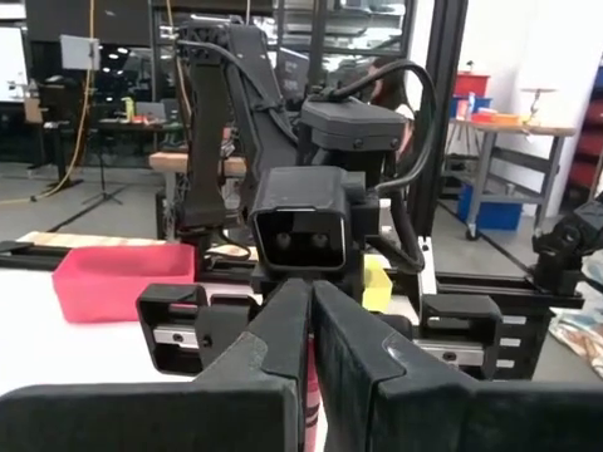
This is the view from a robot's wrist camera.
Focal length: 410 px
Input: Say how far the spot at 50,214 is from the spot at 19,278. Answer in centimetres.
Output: I get 318.0 cm.
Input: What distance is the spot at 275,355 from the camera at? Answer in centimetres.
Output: 6.6 cm from the camera.
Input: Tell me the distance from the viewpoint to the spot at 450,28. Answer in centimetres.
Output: That's 56.0 cm.
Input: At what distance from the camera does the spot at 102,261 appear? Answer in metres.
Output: The spot at 102,261 sits about 0.594 m away.
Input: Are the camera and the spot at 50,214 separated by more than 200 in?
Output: no
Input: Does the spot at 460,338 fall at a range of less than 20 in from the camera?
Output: yes
